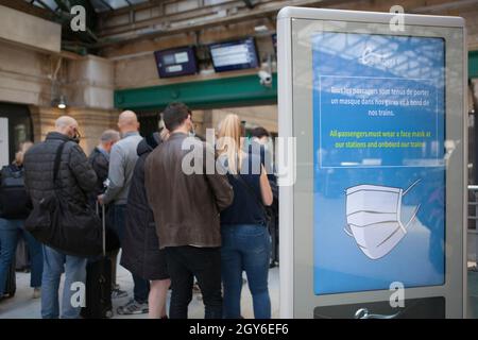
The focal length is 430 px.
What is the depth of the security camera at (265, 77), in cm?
694.1
